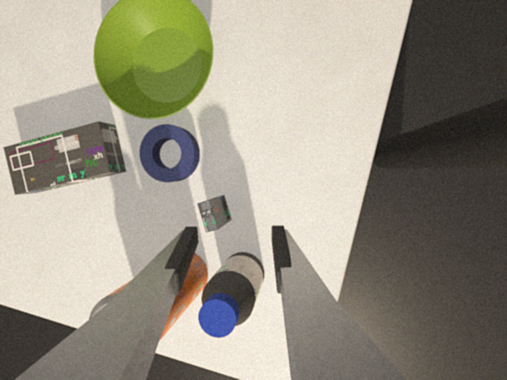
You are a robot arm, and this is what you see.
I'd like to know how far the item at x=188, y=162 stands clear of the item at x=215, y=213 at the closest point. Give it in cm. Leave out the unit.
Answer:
3.5
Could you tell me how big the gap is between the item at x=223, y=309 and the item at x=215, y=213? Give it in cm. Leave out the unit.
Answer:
3.6
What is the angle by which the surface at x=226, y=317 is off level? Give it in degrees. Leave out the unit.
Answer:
0
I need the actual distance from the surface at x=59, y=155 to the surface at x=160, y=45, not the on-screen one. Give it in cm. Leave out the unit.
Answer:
15.8
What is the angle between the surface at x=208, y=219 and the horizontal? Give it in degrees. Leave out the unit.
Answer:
0
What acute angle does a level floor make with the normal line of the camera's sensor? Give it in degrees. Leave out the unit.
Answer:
80
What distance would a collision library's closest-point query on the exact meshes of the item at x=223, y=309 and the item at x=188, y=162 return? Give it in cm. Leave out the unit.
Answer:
9.8
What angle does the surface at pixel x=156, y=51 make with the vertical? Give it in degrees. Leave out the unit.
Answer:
90
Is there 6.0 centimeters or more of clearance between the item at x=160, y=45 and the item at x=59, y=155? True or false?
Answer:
false
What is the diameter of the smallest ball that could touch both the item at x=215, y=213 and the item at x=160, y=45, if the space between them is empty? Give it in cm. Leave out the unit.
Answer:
8.8
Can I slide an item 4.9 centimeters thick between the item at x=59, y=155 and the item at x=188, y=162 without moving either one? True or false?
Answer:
false
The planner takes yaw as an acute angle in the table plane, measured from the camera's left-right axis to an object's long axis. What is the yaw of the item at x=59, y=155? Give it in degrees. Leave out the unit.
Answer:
12
